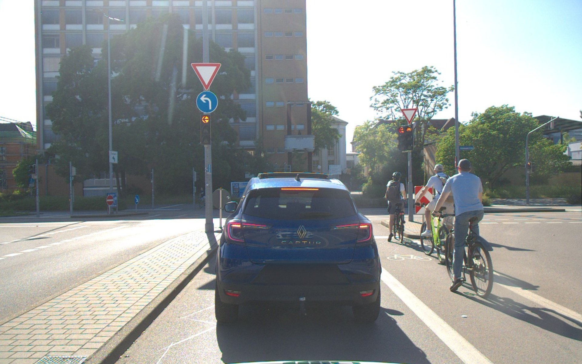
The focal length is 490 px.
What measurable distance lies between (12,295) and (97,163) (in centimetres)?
4983

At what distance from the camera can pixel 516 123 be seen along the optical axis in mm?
41807

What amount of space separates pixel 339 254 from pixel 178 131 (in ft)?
157

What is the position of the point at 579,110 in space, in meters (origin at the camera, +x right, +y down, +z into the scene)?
(28.40, -6.49, 48.93)

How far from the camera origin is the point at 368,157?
79230 mm

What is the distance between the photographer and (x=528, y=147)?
40.9m

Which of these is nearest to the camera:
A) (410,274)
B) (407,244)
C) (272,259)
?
(272,259)

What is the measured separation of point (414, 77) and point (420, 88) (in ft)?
7.79

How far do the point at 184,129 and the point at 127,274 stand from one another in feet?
148

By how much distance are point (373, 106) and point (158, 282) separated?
6418cm

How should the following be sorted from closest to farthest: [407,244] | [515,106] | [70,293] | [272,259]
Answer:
[272,259], [70,293], [407,244], [515,106]

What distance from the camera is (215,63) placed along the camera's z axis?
13909 mm

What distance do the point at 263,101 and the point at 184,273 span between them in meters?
73.3

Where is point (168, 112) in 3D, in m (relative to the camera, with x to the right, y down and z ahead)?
(-12.79, -6.37, 49.40)

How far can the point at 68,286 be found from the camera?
7.18 metres

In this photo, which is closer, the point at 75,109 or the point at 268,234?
the point at 268,234

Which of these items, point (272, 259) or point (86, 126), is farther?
point (86, 126)

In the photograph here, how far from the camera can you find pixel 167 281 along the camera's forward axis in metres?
6.95

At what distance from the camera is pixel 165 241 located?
12.5m

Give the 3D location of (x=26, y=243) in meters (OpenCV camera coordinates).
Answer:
(-7.62, 1.74, 13.83)

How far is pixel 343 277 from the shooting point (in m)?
4.86

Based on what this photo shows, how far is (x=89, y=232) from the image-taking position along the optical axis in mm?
16658

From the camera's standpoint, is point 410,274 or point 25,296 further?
point 410,274
